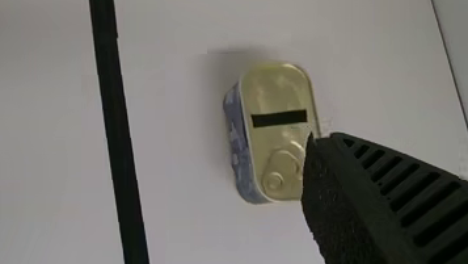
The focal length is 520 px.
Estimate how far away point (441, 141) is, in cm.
44.7
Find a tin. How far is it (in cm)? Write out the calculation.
Location: (277, 132)
Endpoints: (262, 62), (283, 201)
Size in the image = √((283 - 262)² + (201 - 62)²) = 141 px
Physical size ≈ 10.0 cm
Depth = focal length × physical size / size in the image = 520 × 10.0 / 141 = 36.9 cm
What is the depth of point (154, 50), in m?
0.412
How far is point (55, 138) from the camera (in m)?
0.380
